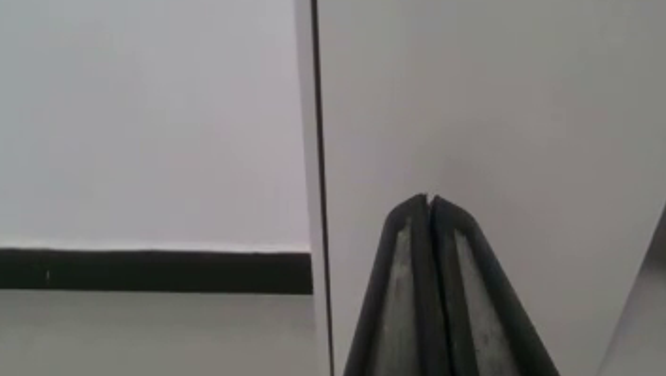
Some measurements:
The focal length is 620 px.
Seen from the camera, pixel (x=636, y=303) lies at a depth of 70.0 cm.
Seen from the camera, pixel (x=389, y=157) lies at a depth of 43.7 cm.
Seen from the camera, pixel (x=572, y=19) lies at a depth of 37.9 cm.
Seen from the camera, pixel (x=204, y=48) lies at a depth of 72.0 cm.
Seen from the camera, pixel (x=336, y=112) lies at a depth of 41.6 cm.
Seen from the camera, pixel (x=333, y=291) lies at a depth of 51.5 cm.
